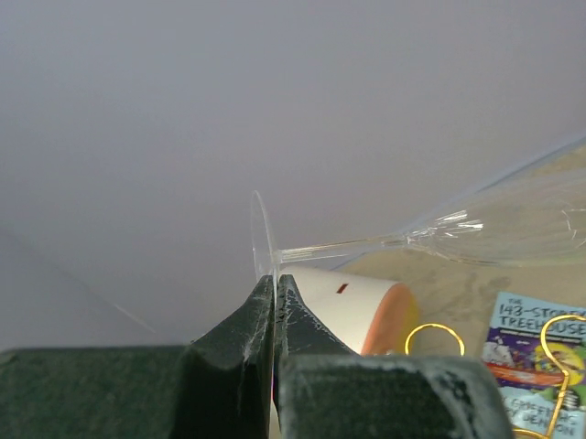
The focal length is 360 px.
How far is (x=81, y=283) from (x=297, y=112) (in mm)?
470

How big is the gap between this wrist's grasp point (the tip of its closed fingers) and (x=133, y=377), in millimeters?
117

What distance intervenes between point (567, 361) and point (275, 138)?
0.537 meters

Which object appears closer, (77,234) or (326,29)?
(326,29)

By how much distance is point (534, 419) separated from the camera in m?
0.473

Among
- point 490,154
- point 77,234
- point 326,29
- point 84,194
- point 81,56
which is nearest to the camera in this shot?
point 81,56

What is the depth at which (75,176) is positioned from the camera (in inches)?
20.03

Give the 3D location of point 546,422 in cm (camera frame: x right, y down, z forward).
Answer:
(32.9, 26.4, 46.6)

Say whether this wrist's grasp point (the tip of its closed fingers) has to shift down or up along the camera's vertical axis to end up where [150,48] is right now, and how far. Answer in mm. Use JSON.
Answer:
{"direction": "up", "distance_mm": 244}

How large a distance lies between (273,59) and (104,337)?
525 millimetres

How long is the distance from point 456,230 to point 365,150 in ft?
1.609

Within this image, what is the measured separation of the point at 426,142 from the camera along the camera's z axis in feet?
2.154

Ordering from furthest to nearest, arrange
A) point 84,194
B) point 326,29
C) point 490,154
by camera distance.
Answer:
point 490,154 > point 84,194 > point 326,29

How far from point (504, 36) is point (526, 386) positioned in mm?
540

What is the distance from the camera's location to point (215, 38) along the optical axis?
1.512ft

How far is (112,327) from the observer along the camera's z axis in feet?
2.061

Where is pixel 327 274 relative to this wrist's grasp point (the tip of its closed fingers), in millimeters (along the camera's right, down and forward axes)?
(50, 48, 349)

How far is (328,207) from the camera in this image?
0.686 meters

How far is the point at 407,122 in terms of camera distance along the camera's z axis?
621 millimetres

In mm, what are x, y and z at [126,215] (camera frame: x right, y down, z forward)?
(-276, -12, 572)

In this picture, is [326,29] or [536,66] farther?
[536,66]

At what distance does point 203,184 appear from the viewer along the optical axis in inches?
22.88

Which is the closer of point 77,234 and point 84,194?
point 84,194

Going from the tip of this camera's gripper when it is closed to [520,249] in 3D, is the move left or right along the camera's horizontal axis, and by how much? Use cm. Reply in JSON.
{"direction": "right", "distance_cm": 11.3}

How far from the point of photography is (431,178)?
717 mm

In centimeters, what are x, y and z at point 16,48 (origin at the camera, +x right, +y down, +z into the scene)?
(-32.2, -20.0, 40.5)

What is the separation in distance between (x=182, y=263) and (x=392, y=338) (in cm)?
41.1
